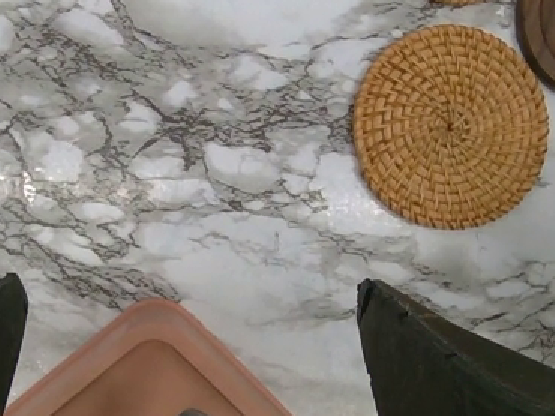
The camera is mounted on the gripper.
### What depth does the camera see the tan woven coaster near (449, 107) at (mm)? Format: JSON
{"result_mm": 307}

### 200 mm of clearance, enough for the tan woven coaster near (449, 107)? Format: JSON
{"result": true}

